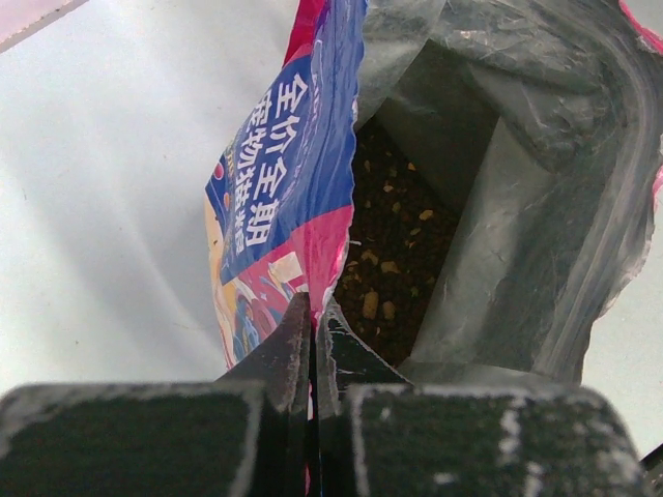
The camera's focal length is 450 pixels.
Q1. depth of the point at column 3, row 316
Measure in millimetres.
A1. 425

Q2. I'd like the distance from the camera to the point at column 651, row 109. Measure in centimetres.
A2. 15.0

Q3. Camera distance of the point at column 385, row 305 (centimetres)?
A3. 34.1

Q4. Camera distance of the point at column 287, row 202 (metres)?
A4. 0.145

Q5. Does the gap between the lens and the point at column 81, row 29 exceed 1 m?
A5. no

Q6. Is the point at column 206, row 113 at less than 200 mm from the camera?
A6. no

